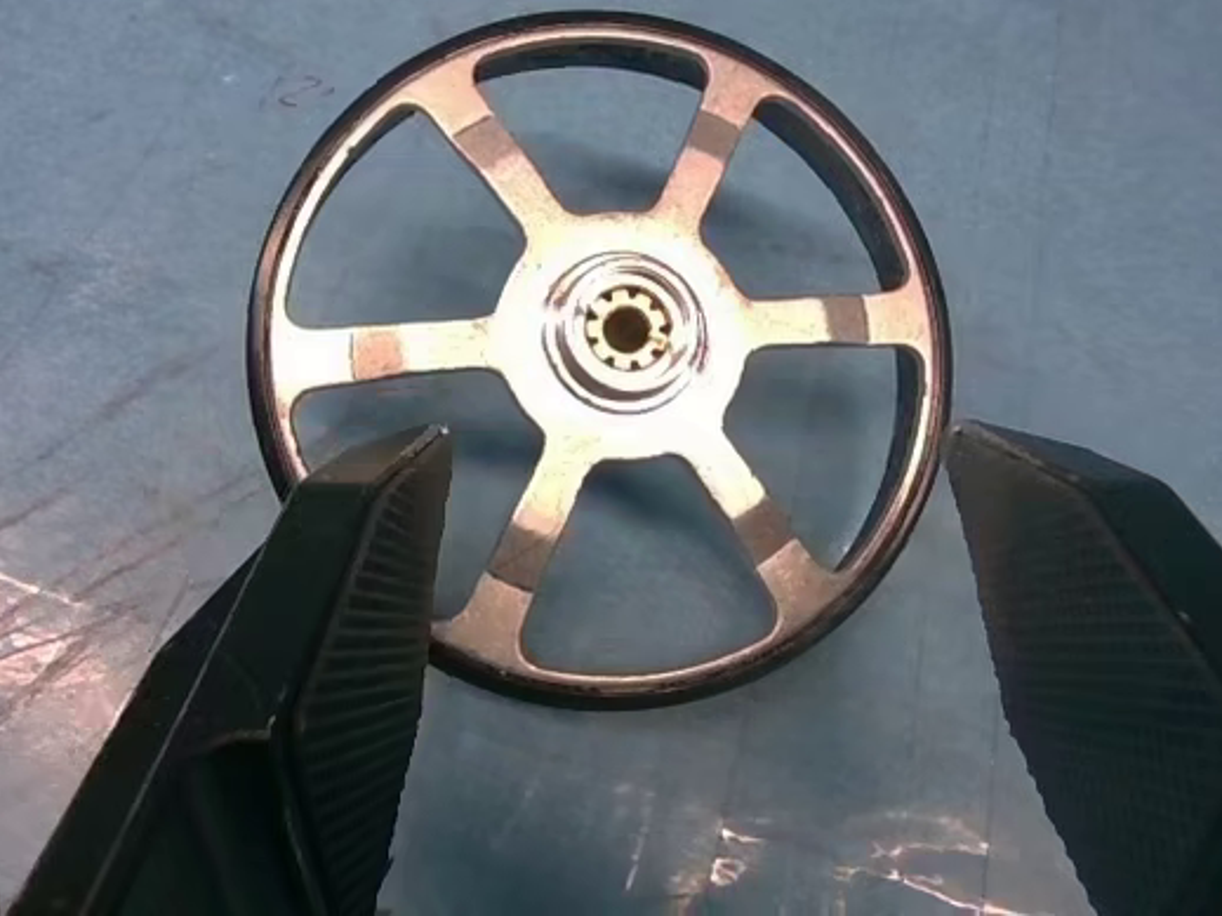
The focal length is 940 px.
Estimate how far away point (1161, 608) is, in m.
0.07
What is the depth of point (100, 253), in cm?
14.8
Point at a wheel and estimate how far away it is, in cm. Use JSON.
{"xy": [620, 333], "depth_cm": 11.0}
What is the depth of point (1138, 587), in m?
0.07
